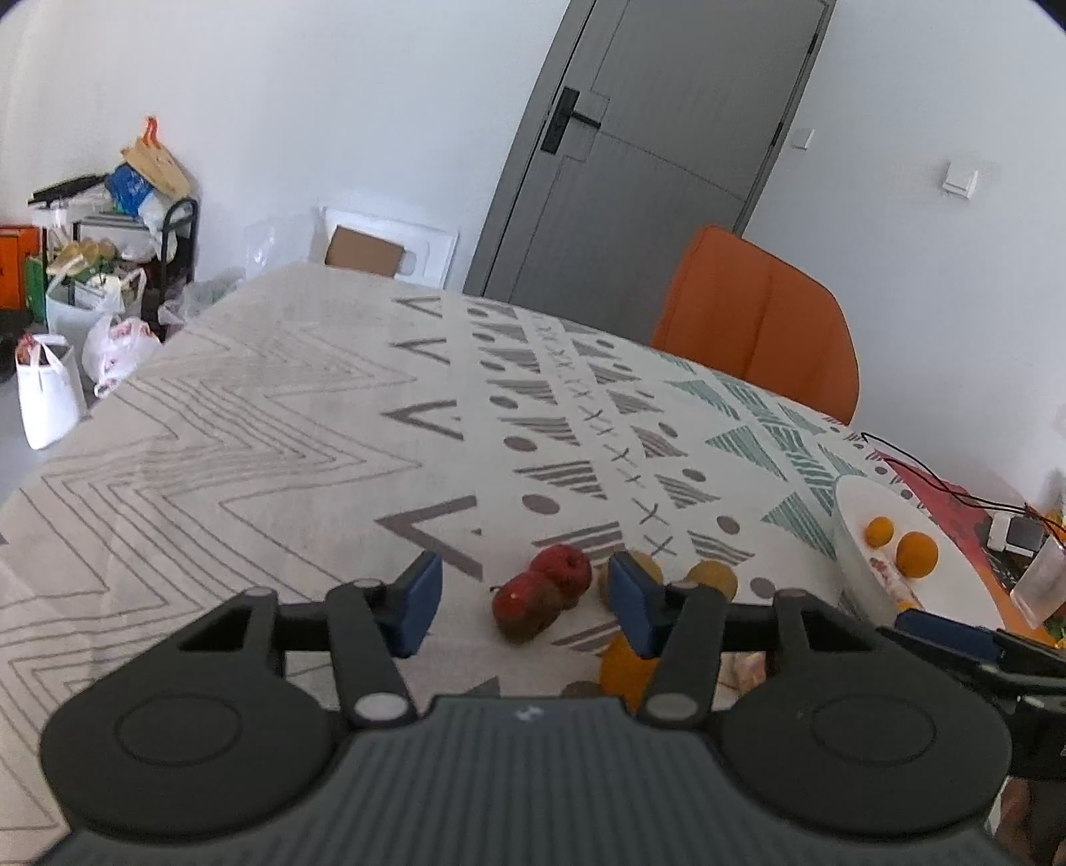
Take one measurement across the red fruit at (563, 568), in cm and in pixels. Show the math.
True size ≈ 2.3 cm
Endpoints: (545, 549), (585, 591)
Size in pixels = √((585 - 545)² + (591 - 549)²) = 58 px
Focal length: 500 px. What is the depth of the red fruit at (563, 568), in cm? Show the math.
Depth = focal length × true size / size in pixels = 500 × 2.3 / 58 = 19.8 cm
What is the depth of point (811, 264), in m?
1.257
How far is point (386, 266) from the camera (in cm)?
147.9
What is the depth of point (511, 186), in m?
1.435
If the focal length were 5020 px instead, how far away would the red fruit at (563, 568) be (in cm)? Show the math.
Depth = focal length × true size / size in pixels = 5020 × 2.3 / 58 = 199.1 cm
